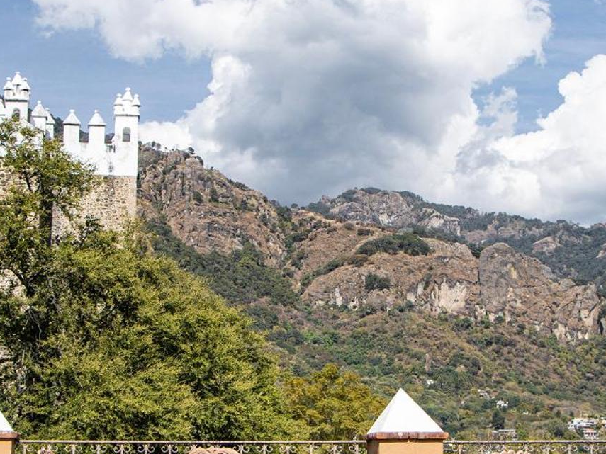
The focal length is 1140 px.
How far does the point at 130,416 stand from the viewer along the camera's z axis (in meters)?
18.7

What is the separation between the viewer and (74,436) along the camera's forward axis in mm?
18445

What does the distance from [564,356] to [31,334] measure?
54.9m

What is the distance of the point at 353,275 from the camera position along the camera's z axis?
260ft

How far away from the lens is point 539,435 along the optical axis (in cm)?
5025

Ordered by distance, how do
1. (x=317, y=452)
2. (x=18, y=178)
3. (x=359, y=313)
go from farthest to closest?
1. (x=359, y=313)
2. (x=317, y=452)
3. (x=18, y=178)

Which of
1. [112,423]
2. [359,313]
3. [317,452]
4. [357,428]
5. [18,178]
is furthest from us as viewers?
[359,313]

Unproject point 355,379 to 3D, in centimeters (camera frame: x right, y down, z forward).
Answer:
(180, 523, 3901)

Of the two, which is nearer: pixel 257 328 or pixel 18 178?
pixel 18 178

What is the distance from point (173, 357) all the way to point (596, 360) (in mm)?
53233

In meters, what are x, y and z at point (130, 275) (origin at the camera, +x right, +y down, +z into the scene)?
(-3.12, 0.88, 20.65)

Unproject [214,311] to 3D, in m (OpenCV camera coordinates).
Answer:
(-1.79, 1.72, 22.98)

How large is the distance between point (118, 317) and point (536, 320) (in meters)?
60.7

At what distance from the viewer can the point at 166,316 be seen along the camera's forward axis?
68.5 ft

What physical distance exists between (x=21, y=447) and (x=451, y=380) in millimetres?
55962

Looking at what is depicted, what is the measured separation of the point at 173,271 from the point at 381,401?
54.4 feet

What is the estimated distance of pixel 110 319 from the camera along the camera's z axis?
69.1 feet

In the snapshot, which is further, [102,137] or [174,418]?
[102,137]

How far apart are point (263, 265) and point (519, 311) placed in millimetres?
18190

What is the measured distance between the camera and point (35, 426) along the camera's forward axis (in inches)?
776

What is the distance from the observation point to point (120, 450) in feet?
26.6

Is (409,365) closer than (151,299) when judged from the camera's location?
No

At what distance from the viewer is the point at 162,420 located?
61.7 feet
